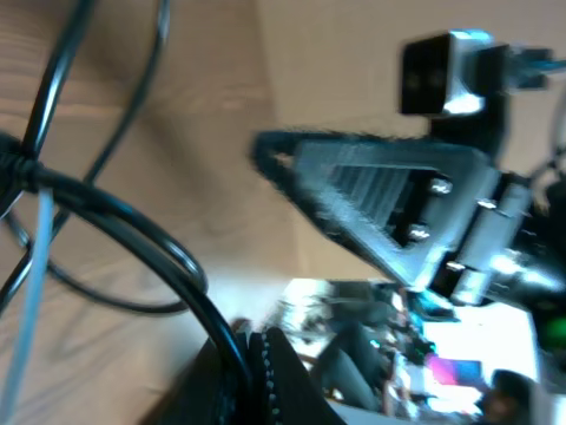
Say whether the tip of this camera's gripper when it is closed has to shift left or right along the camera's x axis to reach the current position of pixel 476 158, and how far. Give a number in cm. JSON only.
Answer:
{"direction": "right", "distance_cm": 9.0}

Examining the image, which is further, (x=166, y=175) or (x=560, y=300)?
(x=166, y=175)

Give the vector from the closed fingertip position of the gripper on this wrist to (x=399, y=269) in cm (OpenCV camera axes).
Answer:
(5.9, -1.0, 7.3)

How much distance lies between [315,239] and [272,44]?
0.494 metres

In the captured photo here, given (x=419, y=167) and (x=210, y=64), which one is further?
(x=210, y=64)

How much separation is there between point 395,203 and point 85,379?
39.4 cm

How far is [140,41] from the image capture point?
0.515 metres

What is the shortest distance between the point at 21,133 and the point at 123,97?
0.510ft

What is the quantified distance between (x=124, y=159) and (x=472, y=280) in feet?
1.380

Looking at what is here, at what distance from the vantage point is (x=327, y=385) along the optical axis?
1816mm

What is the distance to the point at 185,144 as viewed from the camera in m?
0.598

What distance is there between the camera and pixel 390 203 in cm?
16.7

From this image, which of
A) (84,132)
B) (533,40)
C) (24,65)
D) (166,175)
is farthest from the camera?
(533,40)

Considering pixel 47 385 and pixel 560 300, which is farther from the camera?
pixel 47 385

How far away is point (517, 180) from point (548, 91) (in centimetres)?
73.3

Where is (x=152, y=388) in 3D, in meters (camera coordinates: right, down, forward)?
(-0.174, 0.235, 0.494)

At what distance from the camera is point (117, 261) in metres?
0.450

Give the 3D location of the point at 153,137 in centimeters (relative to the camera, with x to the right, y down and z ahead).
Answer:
(-18.4, -10.6, 52.8)

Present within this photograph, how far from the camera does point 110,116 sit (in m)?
0.454

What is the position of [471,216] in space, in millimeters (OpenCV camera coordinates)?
(82, 2, 176)

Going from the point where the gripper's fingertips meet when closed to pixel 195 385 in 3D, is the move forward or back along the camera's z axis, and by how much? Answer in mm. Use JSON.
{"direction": "back", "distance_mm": 31}

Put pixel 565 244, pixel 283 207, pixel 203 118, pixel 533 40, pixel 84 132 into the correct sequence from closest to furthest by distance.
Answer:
pixel 565 244 → pixel 84 132 → pixel 203 118 → pixel 533 40 → pixel 283 207

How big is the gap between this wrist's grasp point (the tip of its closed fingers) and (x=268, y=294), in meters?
0.774

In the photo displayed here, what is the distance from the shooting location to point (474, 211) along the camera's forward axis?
17.6 centimetres

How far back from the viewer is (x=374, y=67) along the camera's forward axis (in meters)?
0.854

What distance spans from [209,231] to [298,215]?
407 mm

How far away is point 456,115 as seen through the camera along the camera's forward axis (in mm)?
199
